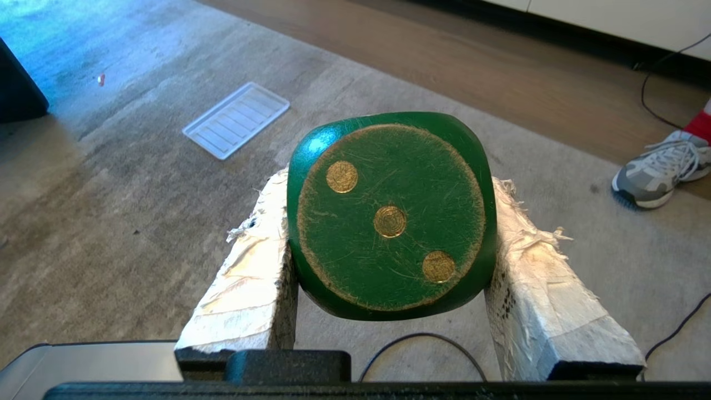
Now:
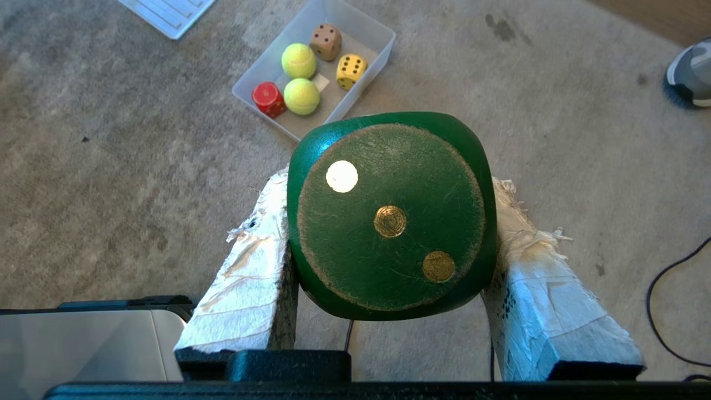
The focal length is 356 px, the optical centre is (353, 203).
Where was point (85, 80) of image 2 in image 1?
[146, 188]
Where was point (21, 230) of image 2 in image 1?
[63, 308]
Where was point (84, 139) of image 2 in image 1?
[135, 231]
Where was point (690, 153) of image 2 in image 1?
[648, 245]
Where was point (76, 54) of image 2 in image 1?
[143, 170]
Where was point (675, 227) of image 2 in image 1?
[652, 309]
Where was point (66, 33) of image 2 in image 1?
[139, 155]
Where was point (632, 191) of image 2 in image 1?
[605, 277]
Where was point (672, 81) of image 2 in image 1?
[616, 188]
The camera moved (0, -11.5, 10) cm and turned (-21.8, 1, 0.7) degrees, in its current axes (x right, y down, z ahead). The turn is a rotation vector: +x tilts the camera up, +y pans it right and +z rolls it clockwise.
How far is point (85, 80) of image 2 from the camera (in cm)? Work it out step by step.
In image 1: (146, 188)
Lens distortion: small
Corrected for the turn = (146, 188) rotated by (21.8, -1, -0.7) degrees = (116, 45)
Parallax in y = 45 - 80 = -35 px
Pixels from centre = 45 - 203 = -158 px
Depth = (focal length · move down - pixels from centre · move ahead) / parallax = (356 · (-11.5) - (-158) · 10) / (-35) = (-4094 - (-1580)) / (-35) = -2514 / (-35) = 71.8 cm
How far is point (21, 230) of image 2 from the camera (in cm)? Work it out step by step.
In image 1: (63, 308)
Lens distortion: small
Corrected for the turn = (63, 308) rotated by (21.8, -1, -0.7) degrees = (65, 173)
Parallax in y = 173 - 230 = -57 px
Pixels from centre = 173 - 203 = -30 px
Depth = (focal length · move down - pixels from centre · move ahead) / parallax = (356 · (-11.5) - (-30) · 10) / (-57) = (-4094 - (-300)) / (-57) = -3794 / (-57) = 66.6 cm
